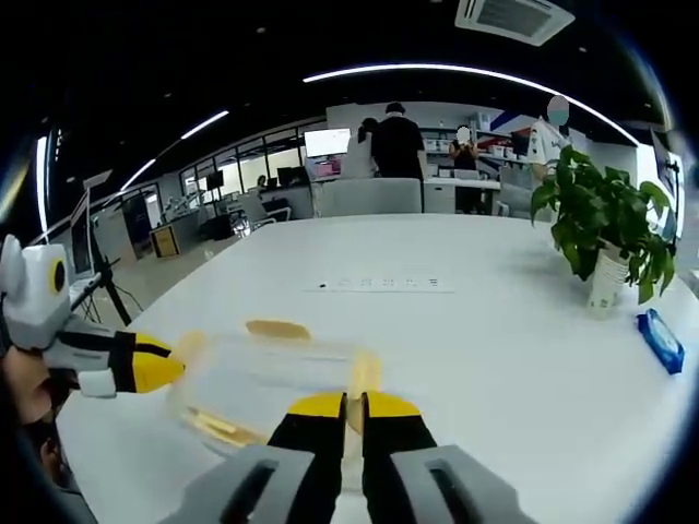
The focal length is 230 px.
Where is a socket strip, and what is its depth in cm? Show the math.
Pixel: (367, 284)
Edge pixels: (314, 285), (448, 285)
Apparent size = 448 − 314 = 134 px
Actual size ≈ 25.9 cm
Distance from the camera = focal length × actual size / apparent size = 230 × 25.9 / 134 = 44.5 cm
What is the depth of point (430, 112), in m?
3.28
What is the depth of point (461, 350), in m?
0.26
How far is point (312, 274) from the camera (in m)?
0.50
